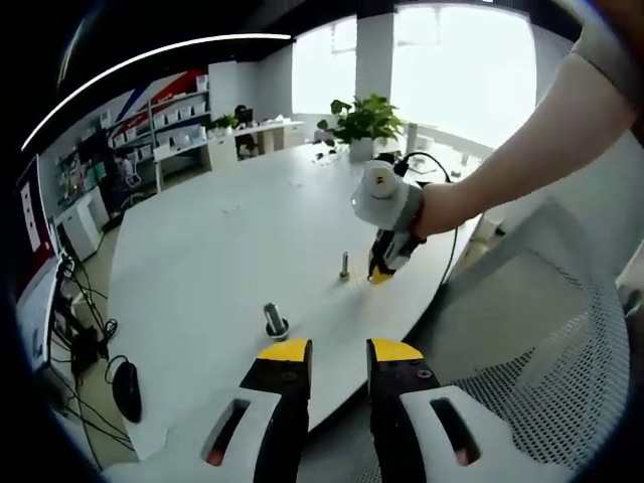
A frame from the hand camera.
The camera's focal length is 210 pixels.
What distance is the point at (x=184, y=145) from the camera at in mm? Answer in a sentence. From the viewpoint of this photo, the point at (x=184, y=145) is 2255 mm away.
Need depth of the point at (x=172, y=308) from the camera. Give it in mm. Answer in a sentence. The distance from the camera to the point at (x=172, y=308) comes out to 311 mm.
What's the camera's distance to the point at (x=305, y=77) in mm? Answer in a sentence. Measured from the camera, the point at (x=305, y=77) is 3183 mm away.
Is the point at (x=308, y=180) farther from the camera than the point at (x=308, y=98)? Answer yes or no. no
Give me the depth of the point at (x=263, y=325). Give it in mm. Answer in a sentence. The distance between the lens and the point at (x=263, y=325) is 308 mm.
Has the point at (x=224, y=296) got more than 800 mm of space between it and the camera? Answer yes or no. no
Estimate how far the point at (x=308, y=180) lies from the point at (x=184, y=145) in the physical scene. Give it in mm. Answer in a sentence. The direct distance between the point at (x=184, y=145) and the point at (x=308, y=180) works out to 2827 mm.
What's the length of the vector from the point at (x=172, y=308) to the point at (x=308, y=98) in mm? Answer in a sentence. From the point at (x=172, y=308) to the point at (x=308, y=98) it is 4288 mm.
